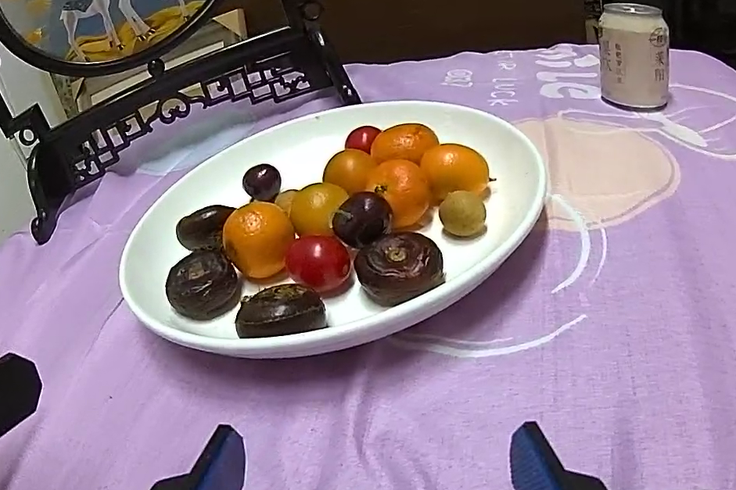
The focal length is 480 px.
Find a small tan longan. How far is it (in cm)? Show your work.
Location: (460, 211)
Opposite edges: (438, 214), (486, 214)
Span in pixels = 486 - 438 = 48 px
Physical span: about 2.5 cm
Depth = focal length * physical span / span in pixels = 480 * 2.5 / 48 = 25.0 cm
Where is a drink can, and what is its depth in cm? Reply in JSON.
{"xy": [634, 55], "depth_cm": 31.7}
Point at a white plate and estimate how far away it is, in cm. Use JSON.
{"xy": [513, 151], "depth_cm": 27.4}
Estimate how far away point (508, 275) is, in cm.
23.4
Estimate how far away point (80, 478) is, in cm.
19.1
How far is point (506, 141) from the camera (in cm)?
28.2
